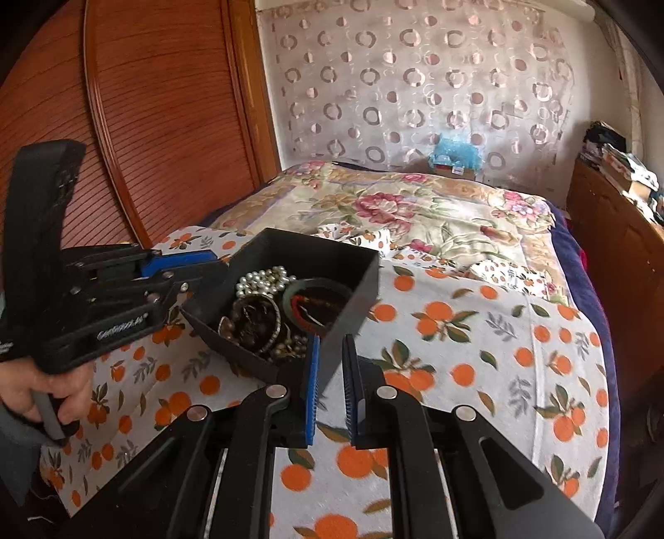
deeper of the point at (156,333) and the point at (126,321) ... the point at (156,333)
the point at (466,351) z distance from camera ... 19.2 centimetres
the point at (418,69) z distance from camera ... 123.0 centimetres
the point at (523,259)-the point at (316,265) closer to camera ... the point at (316,265)
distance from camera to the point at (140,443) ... 14.5 centimetres
